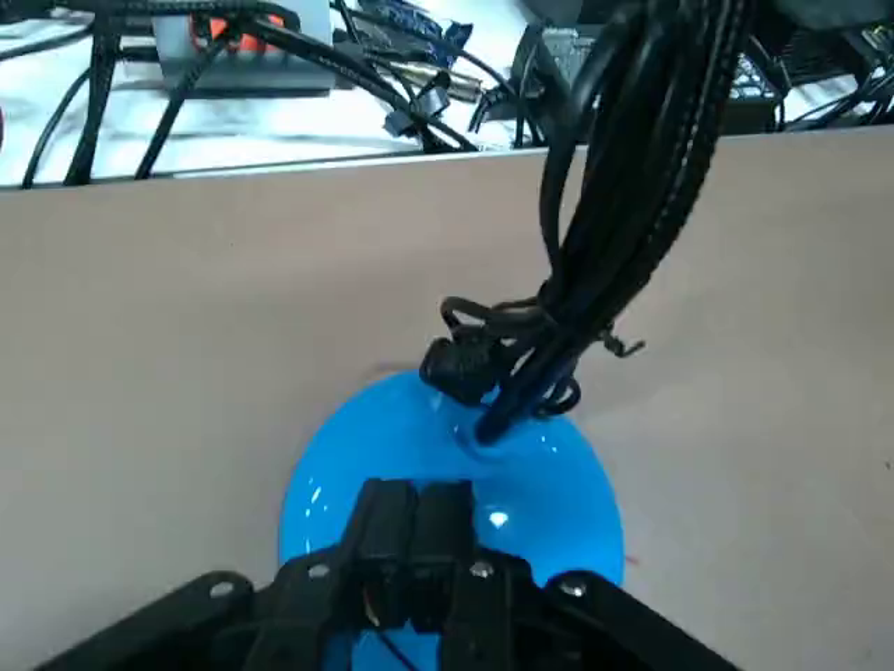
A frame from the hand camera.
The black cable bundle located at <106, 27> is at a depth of 240 millimetres.
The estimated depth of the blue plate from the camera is 229 millimetres.
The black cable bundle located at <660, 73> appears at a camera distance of 100 millimetres.
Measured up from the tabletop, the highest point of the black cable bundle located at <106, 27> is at 50 millimetres.
